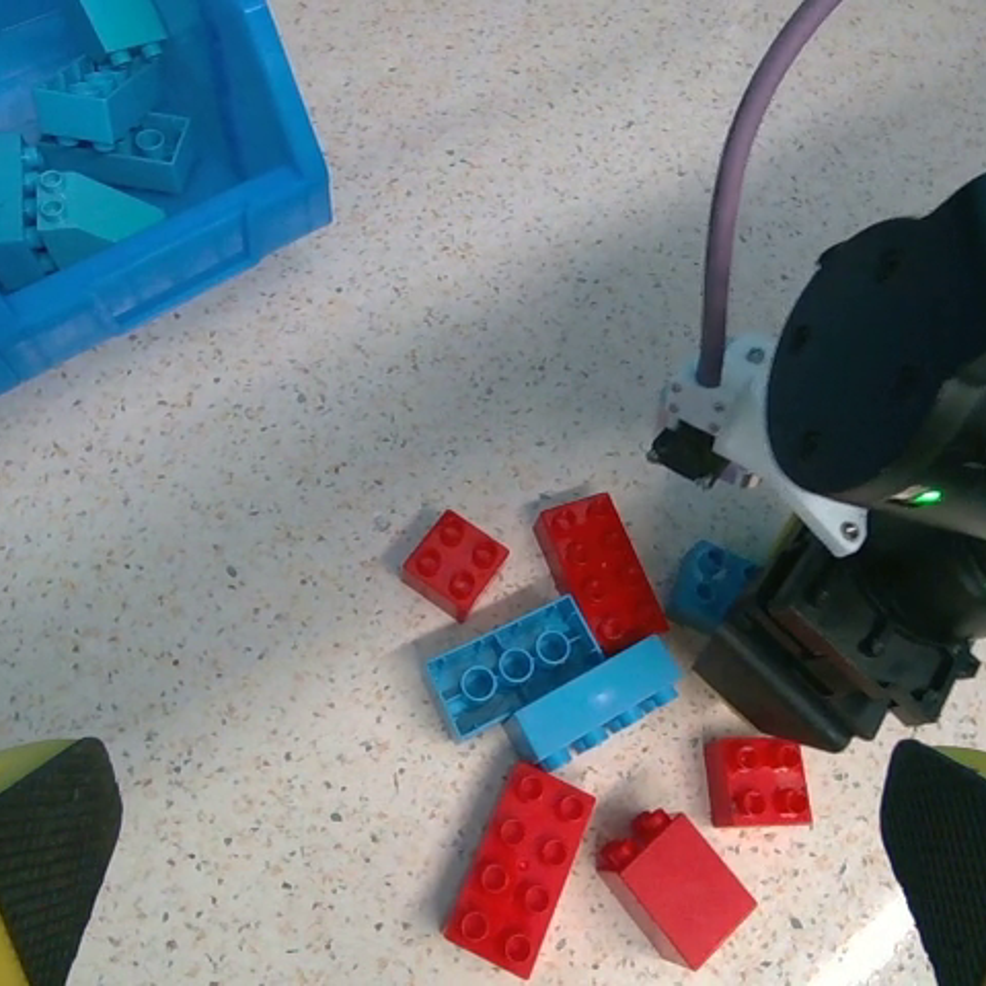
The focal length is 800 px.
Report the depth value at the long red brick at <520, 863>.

approximately 10.9 in

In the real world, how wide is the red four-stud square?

approximately 1.5 in

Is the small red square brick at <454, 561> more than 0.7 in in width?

yes

